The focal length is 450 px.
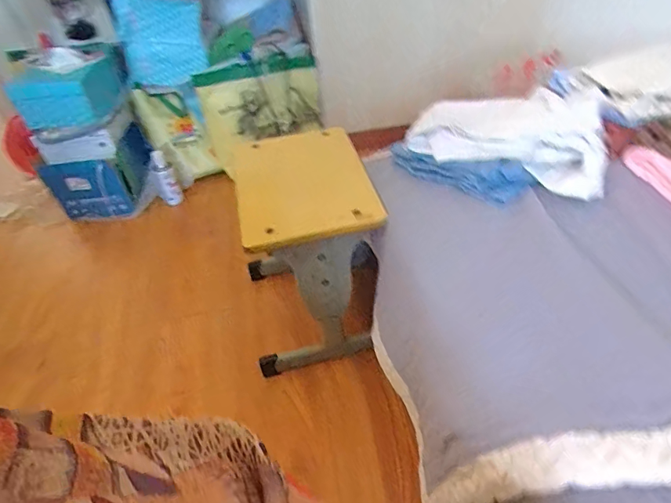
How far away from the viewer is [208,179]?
4.805 feet

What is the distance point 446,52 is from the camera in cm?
163.6

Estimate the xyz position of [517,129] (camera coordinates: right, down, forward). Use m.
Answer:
(0.315, -0.211, 0.778)

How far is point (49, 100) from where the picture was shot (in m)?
1.402

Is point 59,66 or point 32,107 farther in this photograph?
point 32,107

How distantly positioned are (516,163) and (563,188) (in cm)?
7.8

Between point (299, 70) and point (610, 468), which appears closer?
point (610, 468)

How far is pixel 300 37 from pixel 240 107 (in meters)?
0.274

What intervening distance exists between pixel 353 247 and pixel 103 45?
1.203 metres

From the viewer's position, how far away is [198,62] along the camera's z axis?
5.056 feet

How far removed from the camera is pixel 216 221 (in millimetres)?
1441

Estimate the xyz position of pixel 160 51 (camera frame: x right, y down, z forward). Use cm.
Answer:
(-57.8, -66.1, 148.4)

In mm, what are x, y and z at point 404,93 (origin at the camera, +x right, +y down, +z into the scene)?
(261, -594, 1691)

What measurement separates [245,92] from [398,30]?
56.2 cm

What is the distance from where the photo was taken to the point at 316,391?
970mm

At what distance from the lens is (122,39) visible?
1.400m

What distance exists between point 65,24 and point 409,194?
4.518ft

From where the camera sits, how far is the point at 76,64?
129.1 cm

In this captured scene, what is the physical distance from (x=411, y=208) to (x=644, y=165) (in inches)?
13.34

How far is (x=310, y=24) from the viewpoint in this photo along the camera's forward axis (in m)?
1.320

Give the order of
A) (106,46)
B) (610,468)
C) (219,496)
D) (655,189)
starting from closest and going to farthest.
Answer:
(219,496) → (610,468) → (655,189) → (106,46)

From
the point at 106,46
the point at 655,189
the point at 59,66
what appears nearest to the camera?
the point at 655,189

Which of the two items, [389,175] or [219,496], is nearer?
[219,496]
